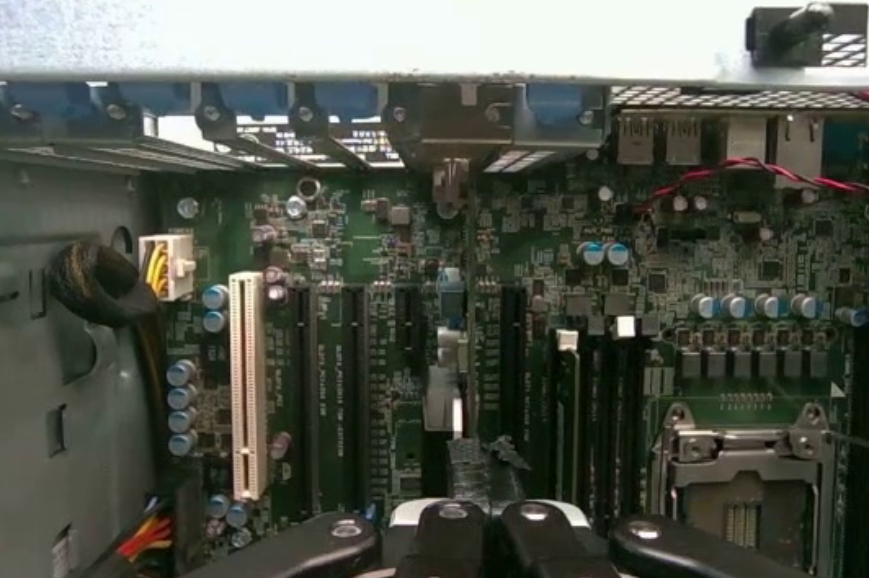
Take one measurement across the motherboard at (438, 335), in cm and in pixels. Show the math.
Physical size ≈ 27.3 cm
Edges: (169, 326), (851, 350)
Size in the image = sqrt((851 - 169)^2 + (350 - 326)^2) = 682 px
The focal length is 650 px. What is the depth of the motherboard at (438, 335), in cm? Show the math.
Distance = focal length * physical size / size in the image = 650 * 27.3 / 682 = 26.0 cm
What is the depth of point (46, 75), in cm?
9.9
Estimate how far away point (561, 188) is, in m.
0.25
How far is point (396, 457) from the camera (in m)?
0.26
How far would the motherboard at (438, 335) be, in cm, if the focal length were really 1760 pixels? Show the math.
Distance = focal length * physical size / size in the image = 1760 * 27.3 / 682 = 70.5 cm
